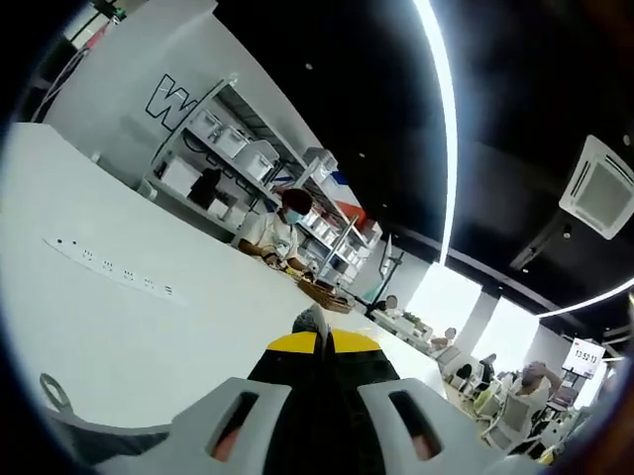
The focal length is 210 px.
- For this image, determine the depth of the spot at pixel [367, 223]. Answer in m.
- 5.097 m from the camera.
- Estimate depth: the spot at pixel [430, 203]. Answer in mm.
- Roughly 3472 mm.
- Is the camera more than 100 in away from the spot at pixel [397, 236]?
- yes
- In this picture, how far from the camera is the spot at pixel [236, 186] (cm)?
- Depth: 260.6 cm.
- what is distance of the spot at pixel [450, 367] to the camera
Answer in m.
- 4.002 m, roughly.
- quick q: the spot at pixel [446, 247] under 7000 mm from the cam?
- yes
